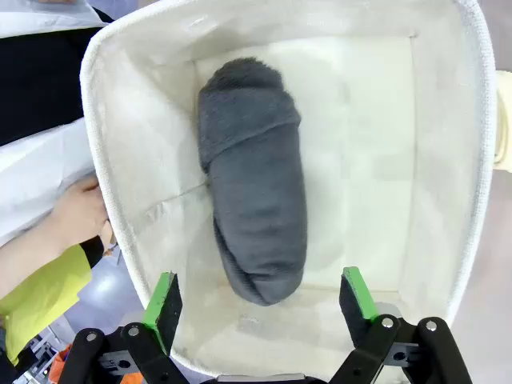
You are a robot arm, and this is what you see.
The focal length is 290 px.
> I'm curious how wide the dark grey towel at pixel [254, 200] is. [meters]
Just about 0.075 meters.
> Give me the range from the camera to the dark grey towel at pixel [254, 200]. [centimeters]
Close to 21.6 centimeters.
